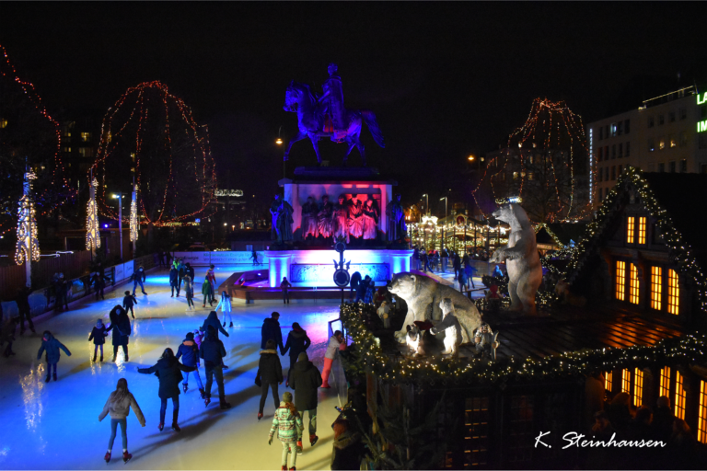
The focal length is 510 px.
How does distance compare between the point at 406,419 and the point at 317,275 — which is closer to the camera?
the point at 406,419

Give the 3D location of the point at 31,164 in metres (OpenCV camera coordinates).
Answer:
(-16.79, -3.72, 26.50)

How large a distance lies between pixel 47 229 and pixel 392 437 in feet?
224

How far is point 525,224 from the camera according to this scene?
382 inches

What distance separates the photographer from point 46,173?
1059 inches

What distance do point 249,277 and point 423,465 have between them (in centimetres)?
2257

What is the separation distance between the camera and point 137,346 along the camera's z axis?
1404 centimetres

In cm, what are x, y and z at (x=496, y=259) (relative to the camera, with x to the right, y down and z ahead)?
(266, 45, 945)

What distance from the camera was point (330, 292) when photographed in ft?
71.3

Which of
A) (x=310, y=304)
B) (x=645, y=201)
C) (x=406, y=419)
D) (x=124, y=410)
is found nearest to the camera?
(x=406, y=419)

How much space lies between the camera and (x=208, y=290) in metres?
19.9

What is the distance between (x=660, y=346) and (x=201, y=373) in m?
9.25

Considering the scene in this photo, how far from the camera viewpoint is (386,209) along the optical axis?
81.6ft

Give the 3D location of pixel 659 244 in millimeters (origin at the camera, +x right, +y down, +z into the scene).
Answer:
(5528, 158, 9172)

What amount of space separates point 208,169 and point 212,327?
4388 centimetres

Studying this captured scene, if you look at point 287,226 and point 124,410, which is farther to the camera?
point 287,226

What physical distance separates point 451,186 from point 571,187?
78.0 feet

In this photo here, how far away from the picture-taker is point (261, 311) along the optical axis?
19578 mm

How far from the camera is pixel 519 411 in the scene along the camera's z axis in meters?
6.65

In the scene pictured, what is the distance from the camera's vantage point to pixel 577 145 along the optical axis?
5781cm

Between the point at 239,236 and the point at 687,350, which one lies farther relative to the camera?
the point at 239,236

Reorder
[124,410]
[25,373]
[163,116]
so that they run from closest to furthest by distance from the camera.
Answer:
[124,410] → [25,373] → [163,116]

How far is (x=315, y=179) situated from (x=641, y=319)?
17.0 metres
